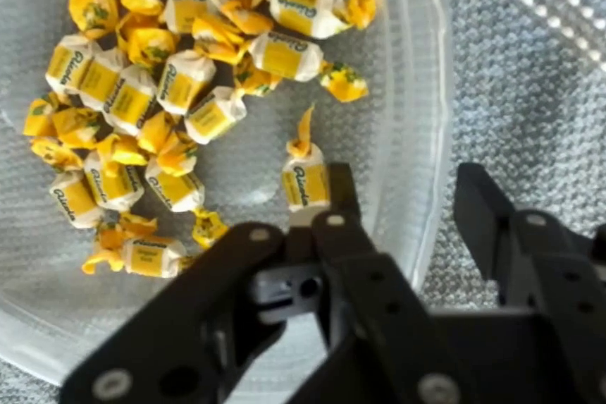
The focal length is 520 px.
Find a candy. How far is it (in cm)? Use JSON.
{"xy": [177, 79], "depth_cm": 18.4}
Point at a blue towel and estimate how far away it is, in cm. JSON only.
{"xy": [516, 129], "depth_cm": 18.0}
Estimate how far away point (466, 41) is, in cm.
17.6
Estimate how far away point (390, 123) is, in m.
0.19
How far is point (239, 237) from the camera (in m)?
0.12
